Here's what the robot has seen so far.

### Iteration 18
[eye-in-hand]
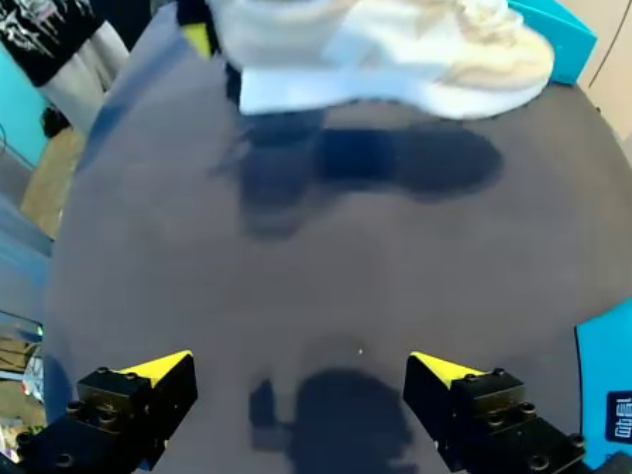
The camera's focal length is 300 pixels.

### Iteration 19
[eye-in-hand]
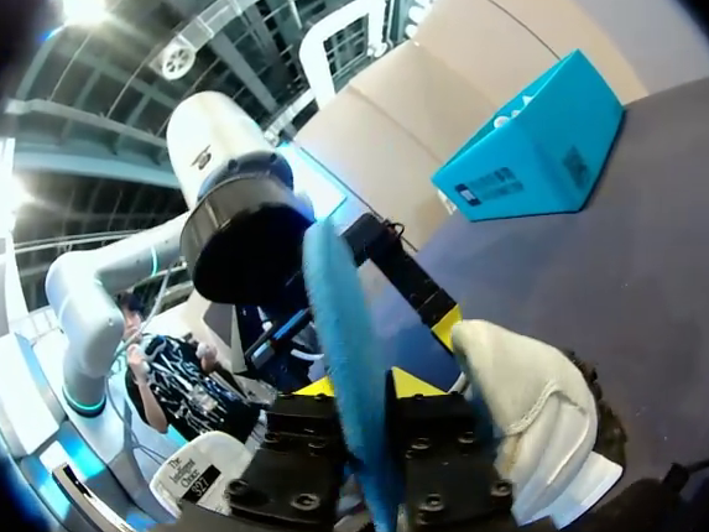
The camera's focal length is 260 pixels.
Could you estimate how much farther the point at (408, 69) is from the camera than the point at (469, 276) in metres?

~1.305 metres

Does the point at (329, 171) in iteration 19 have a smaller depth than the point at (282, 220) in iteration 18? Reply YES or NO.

NO

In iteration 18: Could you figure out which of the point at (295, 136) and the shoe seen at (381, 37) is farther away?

the point at (295, 136)

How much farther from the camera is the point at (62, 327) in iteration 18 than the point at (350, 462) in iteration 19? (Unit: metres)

0.186 metres

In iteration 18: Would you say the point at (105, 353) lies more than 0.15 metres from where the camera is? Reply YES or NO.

YES

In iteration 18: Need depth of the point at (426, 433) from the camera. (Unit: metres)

~0.201 metres

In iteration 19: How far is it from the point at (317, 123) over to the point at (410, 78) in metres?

~0.859 metres

